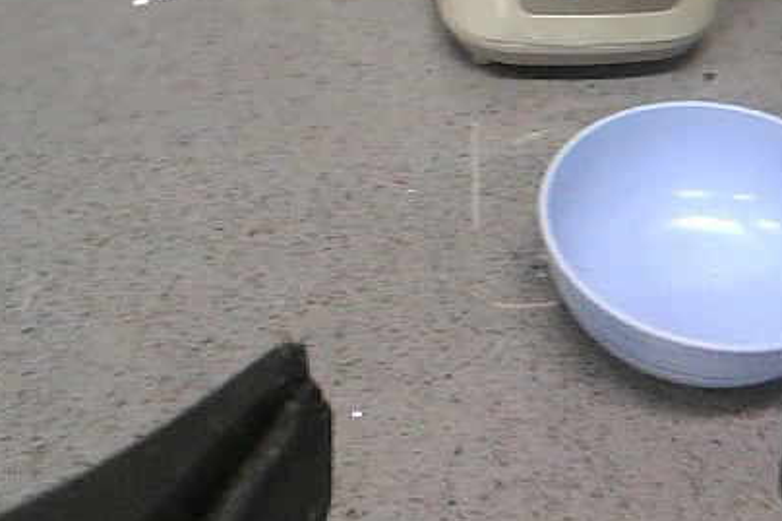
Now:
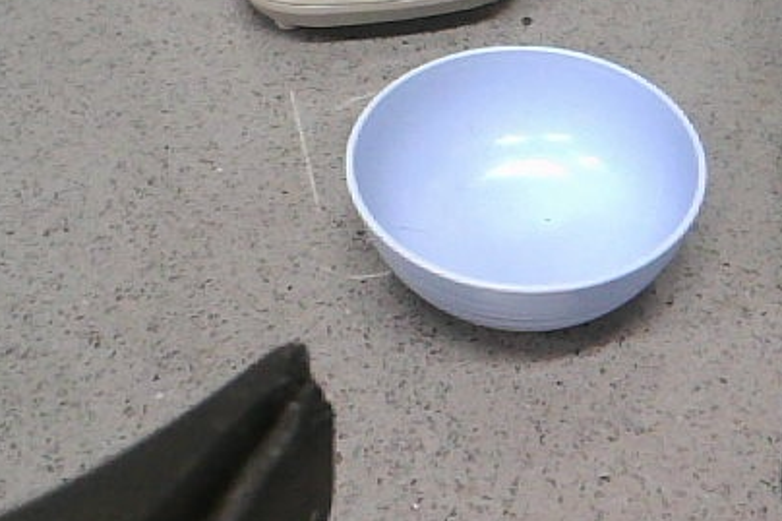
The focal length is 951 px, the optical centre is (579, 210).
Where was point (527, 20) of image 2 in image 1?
[710, 75]
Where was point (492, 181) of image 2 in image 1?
[666, 231]
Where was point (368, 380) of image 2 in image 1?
[532, 412]
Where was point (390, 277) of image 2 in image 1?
[560, 314]
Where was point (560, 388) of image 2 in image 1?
[717, 447]
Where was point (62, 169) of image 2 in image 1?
[272, 173]
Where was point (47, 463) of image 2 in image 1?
hidden
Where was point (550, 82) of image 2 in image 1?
[735, 141]
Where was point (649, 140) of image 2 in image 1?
out of view
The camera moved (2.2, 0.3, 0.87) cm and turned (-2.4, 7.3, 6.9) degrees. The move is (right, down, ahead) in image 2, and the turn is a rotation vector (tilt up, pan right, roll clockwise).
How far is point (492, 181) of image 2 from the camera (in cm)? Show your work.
Same point in image 1: (666, 231)
Lens distortion: small
Corrected for the turn = (666, 231) rotated by (2.4, -7.3, -6.9) degrees = (544, 188)
Parallax in x = 544 − 492 = 52 px
Pixels from centre = 544 − 579 = -35 px
Depth = (focal length × move right − pixels from centre × move ahead) ÷ parallax = (951 × 2.2 − (-35) × 0.87) ÷ 52 = (2092.2 − (-30.45)) ÷ 52 = 2122.65 ÷ 52 = 40.8 cm
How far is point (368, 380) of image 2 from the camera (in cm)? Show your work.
Same point in image 1: (532, 412)
Lens distortion: small
Corrected for the turn = (532, 412) rotated by (2.4, -7.3, -6.9) degrees = (433, 385)
Parallax in x = 433 − 368 = 65 px
Pixels from centre = 433 − 579 = -146 px
Depth = (focal length × move right − pixels from centre × move ahead) ÷ parallax = (951 × 2.2 − (-146) × 0.87) ÷ 65 = (2092.2 − (-127.02)) ÷ 65 = 2219.22 ÷ 65 = 34.1 cm
